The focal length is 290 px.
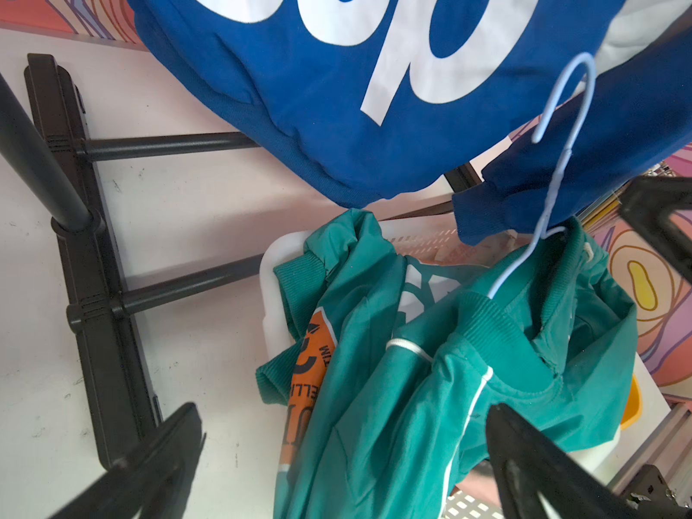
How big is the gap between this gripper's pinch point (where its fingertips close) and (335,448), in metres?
0.059

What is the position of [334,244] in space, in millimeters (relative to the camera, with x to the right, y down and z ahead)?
(-10, -12, 245)

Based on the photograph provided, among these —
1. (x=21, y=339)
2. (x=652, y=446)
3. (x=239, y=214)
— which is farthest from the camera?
(x=652, y=446)

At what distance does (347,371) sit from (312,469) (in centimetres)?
4.9

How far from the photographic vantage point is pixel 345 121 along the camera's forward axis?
233 millimetres

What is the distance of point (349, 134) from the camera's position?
23.9cm

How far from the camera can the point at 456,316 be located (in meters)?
0.164

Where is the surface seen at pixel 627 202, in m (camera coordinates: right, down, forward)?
(0.147, -0.028, 0.154)

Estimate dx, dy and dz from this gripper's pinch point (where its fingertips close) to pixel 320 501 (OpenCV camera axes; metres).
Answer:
(-0.010, 0.056, 0.040)

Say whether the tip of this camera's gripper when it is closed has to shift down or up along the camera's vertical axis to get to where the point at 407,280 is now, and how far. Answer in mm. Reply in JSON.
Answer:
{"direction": "up", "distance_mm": 33}

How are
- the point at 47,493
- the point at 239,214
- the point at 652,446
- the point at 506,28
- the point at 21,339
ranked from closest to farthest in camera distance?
the point at 506,28
the point at 47,493
the point at 21,339
the point at 239,214
the point at 652,446

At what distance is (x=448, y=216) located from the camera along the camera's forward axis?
0.337 m

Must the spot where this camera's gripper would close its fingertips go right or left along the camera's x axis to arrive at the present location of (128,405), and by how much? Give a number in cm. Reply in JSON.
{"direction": "left", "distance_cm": 16.2}

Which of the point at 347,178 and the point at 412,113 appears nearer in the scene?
the point at 412,113

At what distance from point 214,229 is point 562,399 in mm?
343

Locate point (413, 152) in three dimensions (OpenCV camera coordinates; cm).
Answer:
(5.4, -8.0, 23.2)

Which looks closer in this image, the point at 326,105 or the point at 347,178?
the point at 326,105

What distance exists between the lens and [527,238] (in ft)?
0.803

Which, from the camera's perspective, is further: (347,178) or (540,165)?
(347,178)

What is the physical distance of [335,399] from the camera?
16.2 centimetres

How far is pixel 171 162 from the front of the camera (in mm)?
339

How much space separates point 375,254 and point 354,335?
3.40 inches

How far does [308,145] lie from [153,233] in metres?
0.190

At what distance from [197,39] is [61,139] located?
18.9 cm

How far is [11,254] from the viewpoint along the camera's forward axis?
0.247 meters

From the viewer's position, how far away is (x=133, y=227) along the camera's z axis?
0.296 m

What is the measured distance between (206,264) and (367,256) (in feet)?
0.589
